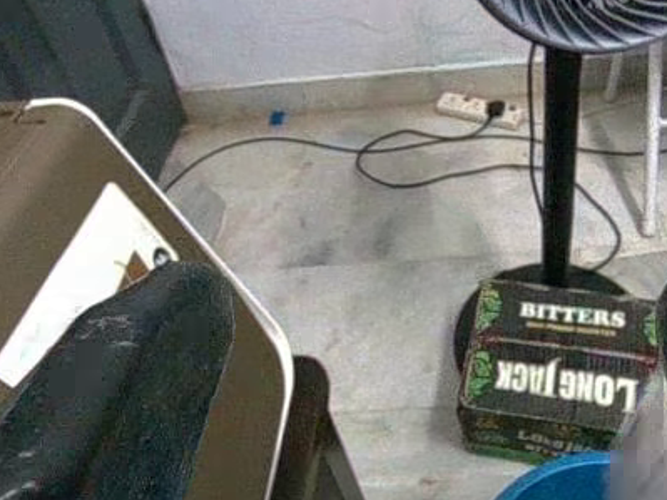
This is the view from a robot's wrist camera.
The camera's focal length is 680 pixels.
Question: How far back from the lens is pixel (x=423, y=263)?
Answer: 44 in.

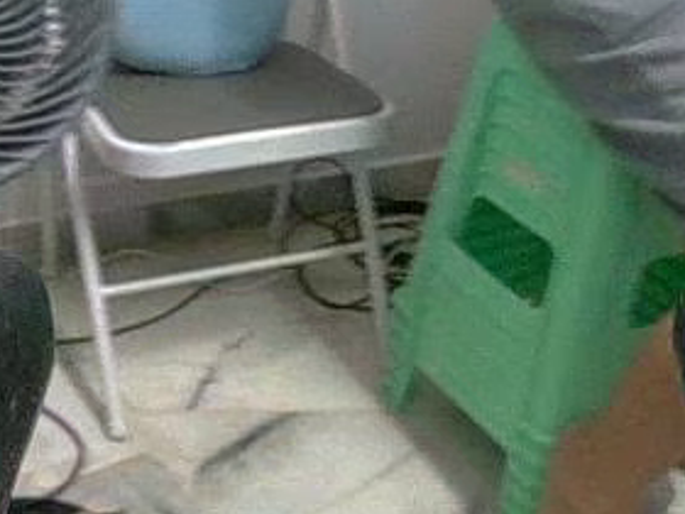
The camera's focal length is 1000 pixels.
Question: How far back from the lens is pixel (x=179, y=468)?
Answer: 46 in.

